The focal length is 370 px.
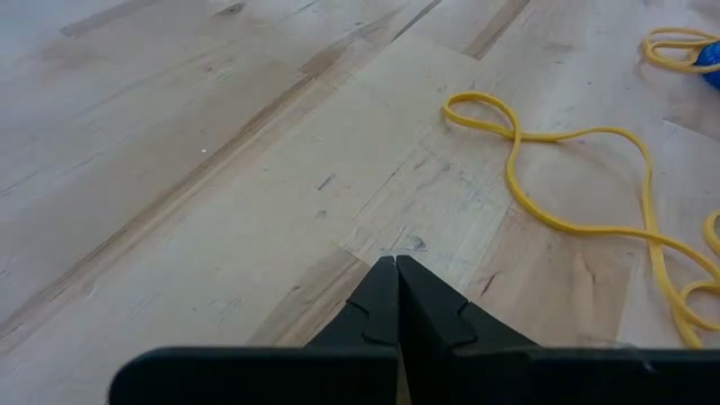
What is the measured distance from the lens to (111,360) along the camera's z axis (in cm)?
9.4

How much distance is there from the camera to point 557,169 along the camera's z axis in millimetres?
145

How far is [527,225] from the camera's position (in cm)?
12.8

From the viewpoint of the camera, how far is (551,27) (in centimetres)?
21.0

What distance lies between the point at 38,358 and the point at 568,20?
0.931 feet

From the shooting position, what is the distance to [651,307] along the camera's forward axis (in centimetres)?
11.3

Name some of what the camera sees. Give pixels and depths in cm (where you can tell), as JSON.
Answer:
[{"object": "yellow rubber band", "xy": [563, 192]}, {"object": "counter", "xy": [203, 169], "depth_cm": 13.4}]

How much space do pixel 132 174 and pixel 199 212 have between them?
0.104 feet

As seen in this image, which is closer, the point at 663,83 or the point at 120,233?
the point at 120,233

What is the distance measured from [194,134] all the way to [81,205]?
0.045 meters

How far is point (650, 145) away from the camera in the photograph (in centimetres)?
15.7

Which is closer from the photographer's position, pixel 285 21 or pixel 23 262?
pixel 23 262

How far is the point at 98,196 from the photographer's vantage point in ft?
0.406

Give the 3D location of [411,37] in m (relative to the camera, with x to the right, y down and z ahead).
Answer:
(0.026, -0.090, 0.194)

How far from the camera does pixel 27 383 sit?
0.297 ft

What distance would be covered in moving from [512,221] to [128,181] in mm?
137

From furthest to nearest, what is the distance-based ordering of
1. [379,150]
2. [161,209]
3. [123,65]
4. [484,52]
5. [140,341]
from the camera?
[484,52] → [123,65] → [379,150] → [161,209] → [140,341]

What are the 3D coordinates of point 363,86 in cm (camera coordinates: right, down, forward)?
(0.0, -5.6, 16.8)
